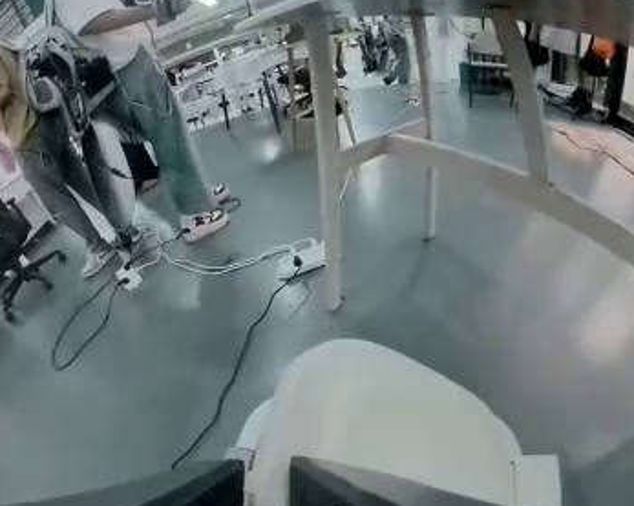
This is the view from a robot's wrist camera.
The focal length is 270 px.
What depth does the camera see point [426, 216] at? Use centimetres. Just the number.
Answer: 99.7
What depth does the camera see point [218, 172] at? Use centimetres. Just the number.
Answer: 213.1
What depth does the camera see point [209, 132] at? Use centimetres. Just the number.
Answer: 358.5
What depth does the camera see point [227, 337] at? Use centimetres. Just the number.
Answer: 82.4
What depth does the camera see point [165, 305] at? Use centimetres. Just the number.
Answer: 99.8
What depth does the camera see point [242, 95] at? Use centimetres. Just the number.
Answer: 371.7
